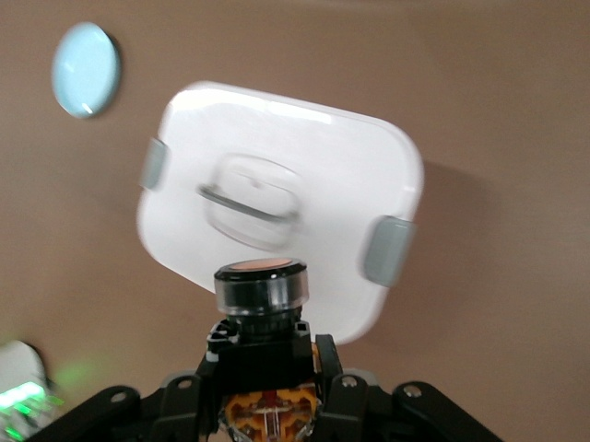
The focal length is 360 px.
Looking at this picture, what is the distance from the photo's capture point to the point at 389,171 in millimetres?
341

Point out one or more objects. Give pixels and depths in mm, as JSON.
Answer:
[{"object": "switch", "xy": [260, 281], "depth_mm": 125}]

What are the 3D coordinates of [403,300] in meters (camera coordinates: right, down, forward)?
(0.144, 0.106, 0.484)

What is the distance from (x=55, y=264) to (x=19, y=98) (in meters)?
0.432

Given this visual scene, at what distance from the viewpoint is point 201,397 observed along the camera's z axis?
0.110 m

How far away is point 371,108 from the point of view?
0.507 m

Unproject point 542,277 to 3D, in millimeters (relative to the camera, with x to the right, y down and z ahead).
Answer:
(290, 65, 418)

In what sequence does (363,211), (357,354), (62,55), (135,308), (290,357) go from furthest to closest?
1. (62,55)
2. (135,308)
3. (357,354)
4. (363,211)
5. (290,357)

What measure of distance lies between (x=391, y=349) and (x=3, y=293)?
0.958 m

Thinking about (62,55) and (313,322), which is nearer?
(313,322)

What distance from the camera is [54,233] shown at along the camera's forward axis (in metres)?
0.806

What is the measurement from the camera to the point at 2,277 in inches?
35.16

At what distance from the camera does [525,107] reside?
1.406ft

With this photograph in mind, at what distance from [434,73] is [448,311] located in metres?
0.316

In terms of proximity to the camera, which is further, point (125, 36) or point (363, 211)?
point (125, 36)

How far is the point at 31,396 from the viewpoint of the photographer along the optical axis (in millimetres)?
765

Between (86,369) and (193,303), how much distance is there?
337mm

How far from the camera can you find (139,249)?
2.267ft
